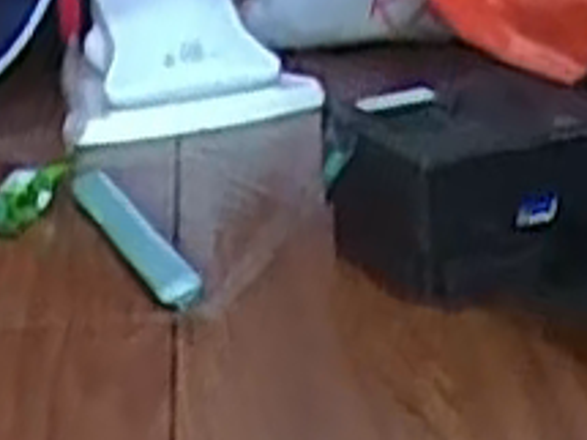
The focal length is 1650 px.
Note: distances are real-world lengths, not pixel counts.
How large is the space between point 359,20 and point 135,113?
14.2 centimetres

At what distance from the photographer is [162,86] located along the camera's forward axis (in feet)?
2.275

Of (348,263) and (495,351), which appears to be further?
(348,263)

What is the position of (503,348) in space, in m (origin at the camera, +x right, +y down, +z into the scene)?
(0.060, 0.037, 0.474)

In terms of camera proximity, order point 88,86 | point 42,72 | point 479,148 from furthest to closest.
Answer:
point 42,72 → point 88,86 → point 479,148

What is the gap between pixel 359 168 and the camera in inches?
20.08

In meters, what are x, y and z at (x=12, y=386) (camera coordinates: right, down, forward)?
(-0.082, 0.049, 0.476)

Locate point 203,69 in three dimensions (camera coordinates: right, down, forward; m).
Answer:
(-0.038, -0.063, 0.694)

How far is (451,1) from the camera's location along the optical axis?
2.239 ft

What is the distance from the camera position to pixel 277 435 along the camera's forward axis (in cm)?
43.7

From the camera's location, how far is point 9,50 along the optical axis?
2.525 ft

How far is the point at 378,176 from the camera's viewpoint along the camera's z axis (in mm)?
503

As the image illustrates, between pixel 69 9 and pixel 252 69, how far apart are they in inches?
4.60

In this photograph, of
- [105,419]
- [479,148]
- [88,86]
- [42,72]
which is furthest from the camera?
[42,72]

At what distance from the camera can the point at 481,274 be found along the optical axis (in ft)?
1.633

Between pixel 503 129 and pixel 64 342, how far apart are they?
151 mm

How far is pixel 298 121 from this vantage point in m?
0.700

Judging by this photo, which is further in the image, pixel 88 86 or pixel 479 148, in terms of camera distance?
pixel 88 86

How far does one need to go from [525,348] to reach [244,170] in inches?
7.94

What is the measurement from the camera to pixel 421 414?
0.446 meters

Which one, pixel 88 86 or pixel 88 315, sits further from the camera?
pixel 88 86

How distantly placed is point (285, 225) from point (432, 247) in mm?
113

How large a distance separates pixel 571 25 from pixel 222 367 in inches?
9.63
